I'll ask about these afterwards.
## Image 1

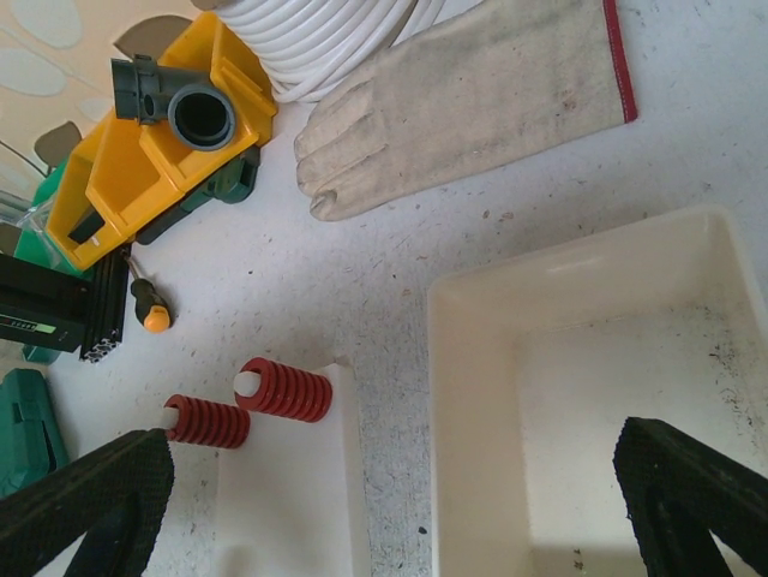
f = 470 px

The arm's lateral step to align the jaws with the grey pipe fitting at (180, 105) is 18.4 cm left.
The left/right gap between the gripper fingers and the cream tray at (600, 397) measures 9.7 cm right.
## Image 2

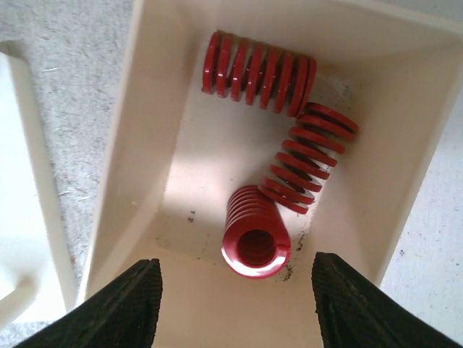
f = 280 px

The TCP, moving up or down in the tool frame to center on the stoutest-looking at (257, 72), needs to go 5.5 cm up.
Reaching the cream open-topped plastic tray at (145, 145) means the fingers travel 3.9 cm left, 2.7 cm up and 4.5 cm forward.
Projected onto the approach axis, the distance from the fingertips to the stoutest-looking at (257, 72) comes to 6.5 cm.
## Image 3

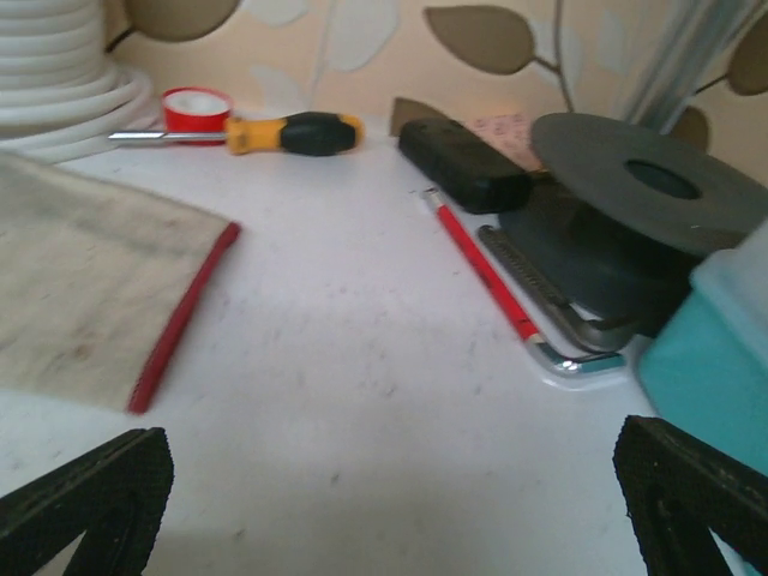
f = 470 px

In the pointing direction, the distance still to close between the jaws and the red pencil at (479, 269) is 20.9 cm.
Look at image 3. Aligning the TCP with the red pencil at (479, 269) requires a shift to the right.
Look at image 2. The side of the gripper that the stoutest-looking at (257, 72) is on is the right.
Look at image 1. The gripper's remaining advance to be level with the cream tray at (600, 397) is 9.5 cm.
